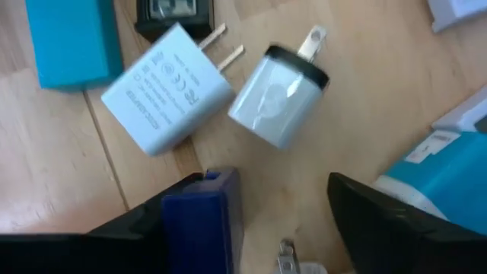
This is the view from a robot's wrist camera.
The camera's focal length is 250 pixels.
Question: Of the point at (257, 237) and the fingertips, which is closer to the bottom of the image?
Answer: the point at (257, 237)

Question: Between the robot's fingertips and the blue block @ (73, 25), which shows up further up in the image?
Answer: the blue block @ (73, 25)

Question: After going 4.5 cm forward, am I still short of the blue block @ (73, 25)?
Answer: no

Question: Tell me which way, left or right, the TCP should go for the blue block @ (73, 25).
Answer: left

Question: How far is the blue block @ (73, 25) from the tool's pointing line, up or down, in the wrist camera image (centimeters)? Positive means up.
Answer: 6.6

